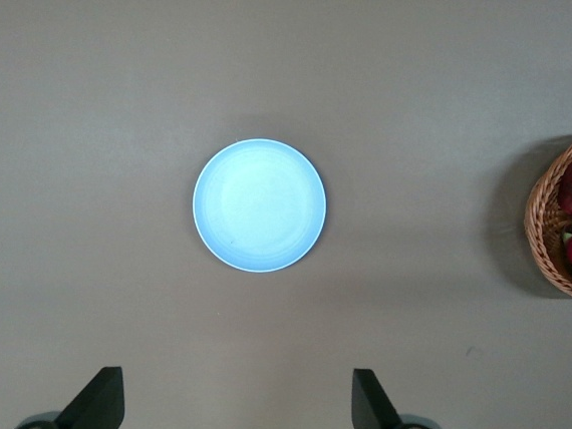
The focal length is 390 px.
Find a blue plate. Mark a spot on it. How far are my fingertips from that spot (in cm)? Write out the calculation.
Where the fingertips would meet: at (237, 391), depth ~ 16.4 cm
Blue plate: at (260, 197), depth ~ 59.7 cm
Forward = object depth - fingertip depth = 59.7 - 16.4 = 43.3 cm
Right of the fingertips ~ 0.8 cm
Down from the fingertips ~ -13.4 cm
Distance = sqrt(forward**2 + right**2 + down**2) = sqrt(43.3**2 + 0.8**2 + (-13.4)**2) = 45.3 cm
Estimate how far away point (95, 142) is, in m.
0.598
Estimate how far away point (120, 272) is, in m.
0.631
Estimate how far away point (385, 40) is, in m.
0.557
